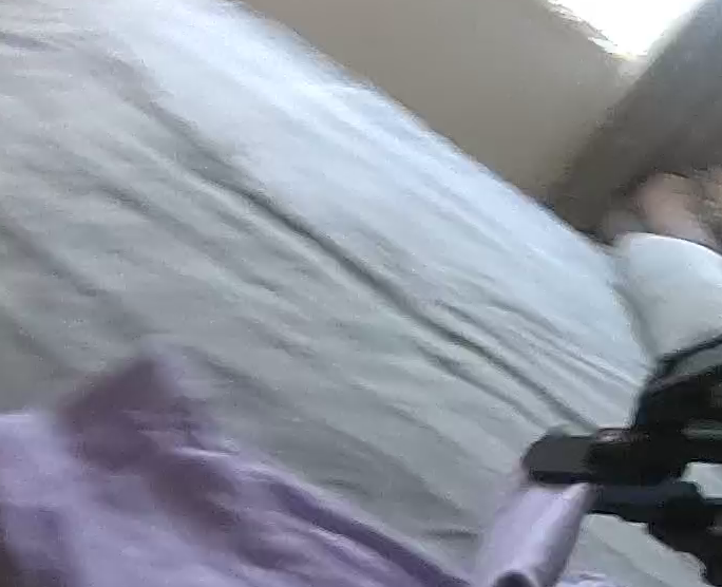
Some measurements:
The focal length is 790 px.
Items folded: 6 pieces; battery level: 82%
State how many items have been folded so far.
6 pieces have been folded so far.

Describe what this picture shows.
A blurry, tilted view shows a wrinkled pale grey sheet on what looks like a bed, with purple fabric along the bottom and black gripper parts at the right.

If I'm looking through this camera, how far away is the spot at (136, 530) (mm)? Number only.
199

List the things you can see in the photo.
A wrinkled grey sheet, purple fabric, black gripper parts, a rounded white object and a beige surface behind.

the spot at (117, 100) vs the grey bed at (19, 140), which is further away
spot at (117, 100)

